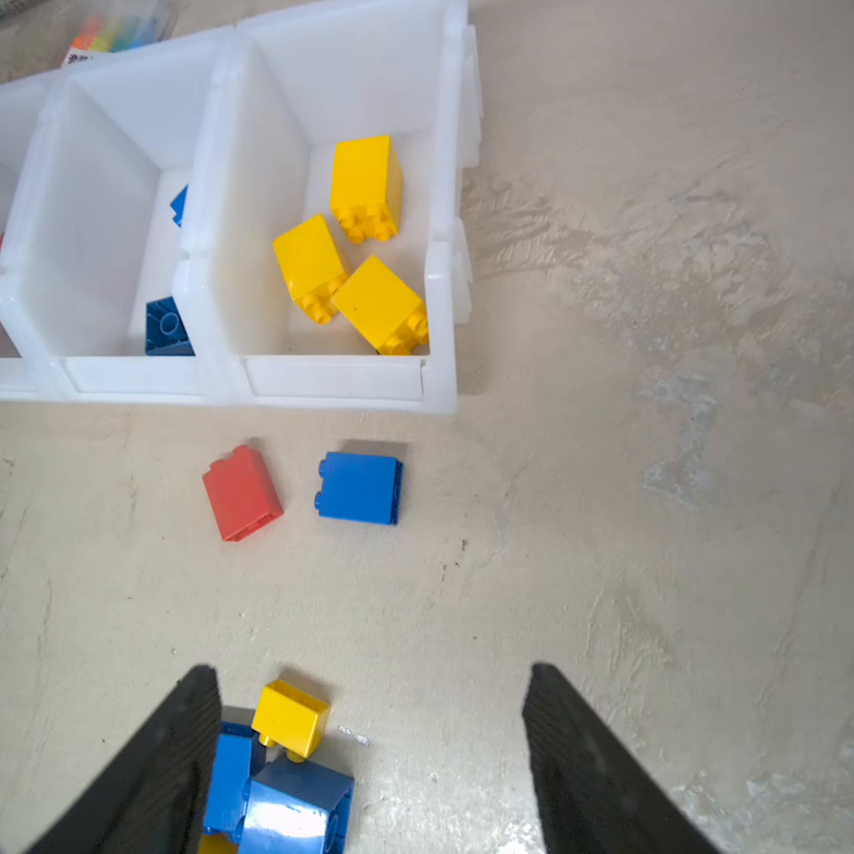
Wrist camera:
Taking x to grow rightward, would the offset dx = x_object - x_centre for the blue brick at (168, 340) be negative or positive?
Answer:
Negative.
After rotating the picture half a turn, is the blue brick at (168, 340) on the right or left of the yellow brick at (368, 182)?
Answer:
Right.
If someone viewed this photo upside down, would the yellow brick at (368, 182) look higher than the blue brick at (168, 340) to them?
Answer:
No.
